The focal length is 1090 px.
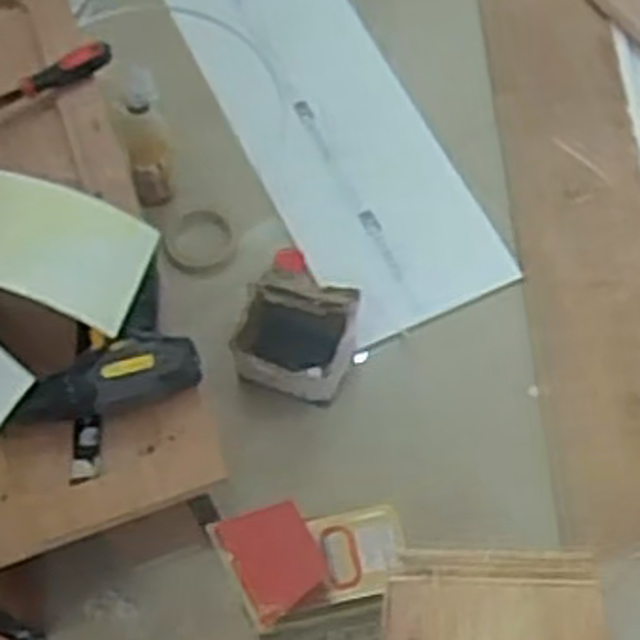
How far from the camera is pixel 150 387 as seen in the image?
3.422 feet

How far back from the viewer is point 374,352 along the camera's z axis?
1.370 m

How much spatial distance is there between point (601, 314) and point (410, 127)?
0.395 m

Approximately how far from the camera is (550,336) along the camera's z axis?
1.385m

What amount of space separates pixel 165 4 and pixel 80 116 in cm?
45.7

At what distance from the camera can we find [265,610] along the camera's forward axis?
0.984 meters

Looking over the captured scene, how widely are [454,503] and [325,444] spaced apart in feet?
0.559

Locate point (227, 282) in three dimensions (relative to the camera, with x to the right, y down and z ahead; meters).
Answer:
(-0.122, -0.049, 1.467)

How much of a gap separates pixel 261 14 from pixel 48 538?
0.937m

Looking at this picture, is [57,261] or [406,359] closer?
[57,261]

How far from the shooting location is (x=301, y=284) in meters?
1.340

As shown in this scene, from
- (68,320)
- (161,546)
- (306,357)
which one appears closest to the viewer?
(68,320)

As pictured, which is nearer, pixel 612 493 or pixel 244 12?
pixel 612 493

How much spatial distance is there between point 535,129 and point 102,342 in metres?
0.726

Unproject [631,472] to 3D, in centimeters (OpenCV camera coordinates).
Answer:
(37.7, 18.5, 129.8)

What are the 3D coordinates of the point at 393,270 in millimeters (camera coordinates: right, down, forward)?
(96, -63, 1424)

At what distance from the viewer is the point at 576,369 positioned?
4.480 ft

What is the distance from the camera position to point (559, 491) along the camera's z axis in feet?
4.233

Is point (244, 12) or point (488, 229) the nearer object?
point (488, 229)

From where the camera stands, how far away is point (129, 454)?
3.453ft

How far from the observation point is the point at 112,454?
1054 mm

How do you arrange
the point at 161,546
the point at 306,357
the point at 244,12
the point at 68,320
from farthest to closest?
the point at 244,12, the point at 306,357, the point at 161,546, the point at 68,320

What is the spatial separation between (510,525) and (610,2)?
2.644ft
